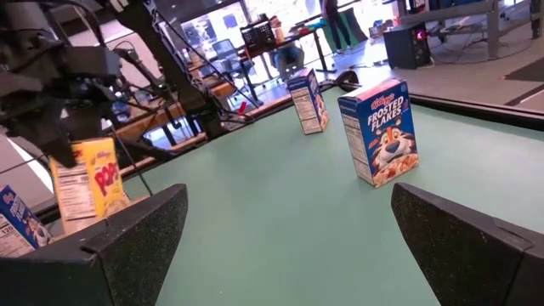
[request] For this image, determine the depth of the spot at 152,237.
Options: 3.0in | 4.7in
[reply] 3.0in
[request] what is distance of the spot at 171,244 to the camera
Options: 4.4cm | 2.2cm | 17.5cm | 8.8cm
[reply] 8.8cm
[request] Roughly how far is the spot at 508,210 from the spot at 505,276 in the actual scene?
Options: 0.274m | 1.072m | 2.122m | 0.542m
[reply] 0.274m
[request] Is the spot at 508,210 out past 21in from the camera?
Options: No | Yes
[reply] No
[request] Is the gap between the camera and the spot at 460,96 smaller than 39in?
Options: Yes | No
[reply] No
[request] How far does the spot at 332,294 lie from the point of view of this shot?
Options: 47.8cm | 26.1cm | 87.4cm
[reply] 26.1cm
